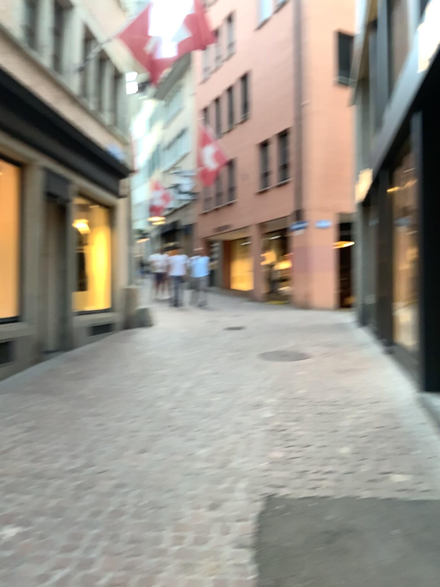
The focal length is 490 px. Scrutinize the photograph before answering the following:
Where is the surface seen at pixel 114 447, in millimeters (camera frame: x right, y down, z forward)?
(-755, 1156, 3557)

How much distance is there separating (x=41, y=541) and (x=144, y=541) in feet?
1.66

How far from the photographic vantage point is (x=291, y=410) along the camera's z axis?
4.37 m

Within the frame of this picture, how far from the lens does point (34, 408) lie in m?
4.51

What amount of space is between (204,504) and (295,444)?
3.53 feet

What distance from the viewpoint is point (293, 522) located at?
97.9 inches

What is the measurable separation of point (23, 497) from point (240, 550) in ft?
4.44

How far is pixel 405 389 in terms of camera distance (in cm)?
480

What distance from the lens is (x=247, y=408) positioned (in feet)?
14.7

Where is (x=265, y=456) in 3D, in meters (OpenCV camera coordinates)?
(0.32, 1.15, 3.35)

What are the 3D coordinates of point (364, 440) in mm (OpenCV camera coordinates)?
(1062, 1118, 3596)

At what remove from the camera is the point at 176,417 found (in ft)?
13.9

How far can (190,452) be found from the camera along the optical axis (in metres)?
3.45

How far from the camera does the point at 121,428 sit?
13.0ft

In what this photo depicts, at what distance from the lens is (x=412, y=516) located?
99.9 inches
